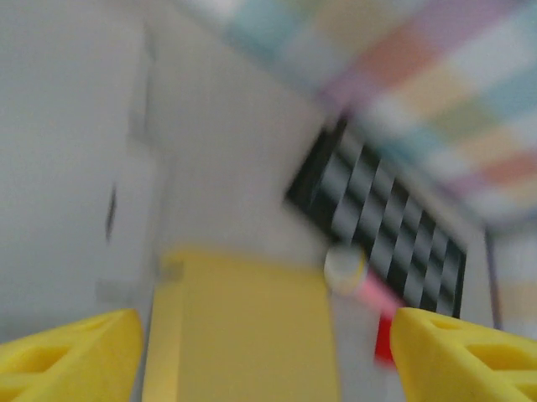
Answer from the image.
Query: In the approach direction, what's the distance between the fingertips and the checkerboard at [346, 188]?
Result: The checkerboard at [346, 188] is 0.353 metres ahead.
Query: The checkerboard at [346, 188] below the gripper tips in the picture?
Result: No.
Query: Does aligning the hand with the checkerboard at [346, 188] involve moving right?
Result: Yes
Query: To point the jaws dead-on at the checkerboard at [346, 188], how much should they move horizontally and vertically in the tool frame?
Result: You'd move 0.115 metres to the right and 0.113 metres down.
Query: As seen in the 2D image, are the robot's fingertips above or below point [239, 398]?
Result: The robot's fingertips appear above point [239, 398] in the 2D image.
